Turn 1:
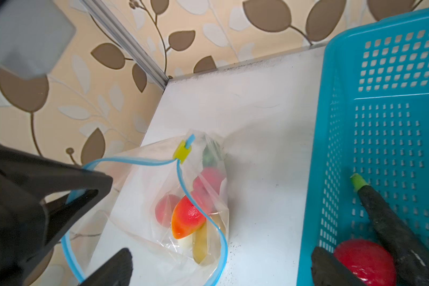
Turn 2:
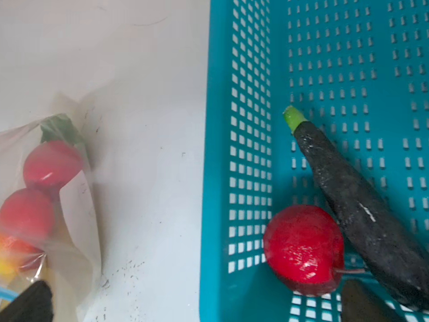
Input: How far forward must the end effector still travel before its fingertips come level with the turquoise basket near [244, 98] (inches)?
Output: 6.5 inches
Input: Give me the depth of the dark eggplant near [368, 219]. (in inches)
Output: 8.8 inches
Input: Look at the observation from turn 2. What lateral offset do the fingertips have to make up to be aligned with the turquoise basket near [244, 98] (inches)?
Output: Right: 1.7 inches
